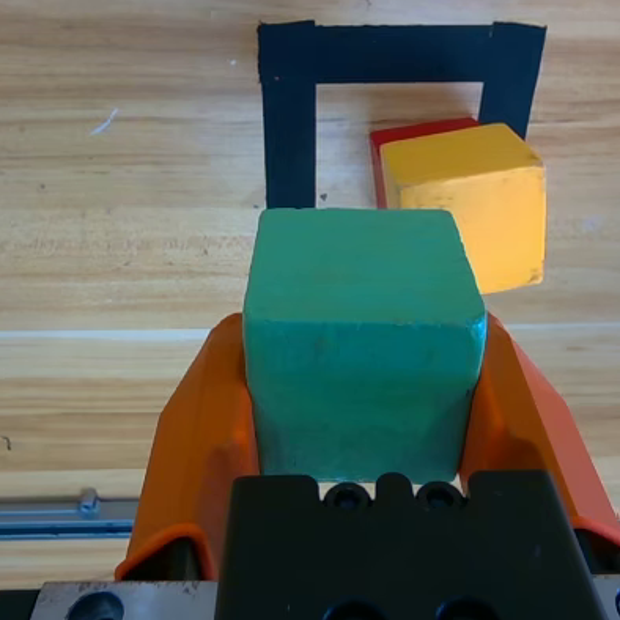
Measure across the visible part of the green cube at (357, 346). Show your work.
Actual span ≈ 4.2 cm
Opposite edges: (244, 346), (483, 346)
Span in pixels = 483 − 244 = 239 px
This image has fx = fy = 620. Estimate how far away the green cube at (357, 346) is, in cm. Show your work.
Depth = focal length × actual span ÷ span in pixels = 620 × 4.2 ÷ 239 = 10.9 cm
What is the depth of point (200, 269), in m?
0.267
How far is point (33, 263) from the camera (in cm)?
26.2
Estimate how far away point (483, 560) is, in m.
0.068
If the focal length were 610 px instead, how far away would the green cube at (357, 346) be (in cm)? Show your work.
Depth = focal length × actual span ÷ span in pixels = 610 × 4.2 ÷ 239 = 10.7 cm
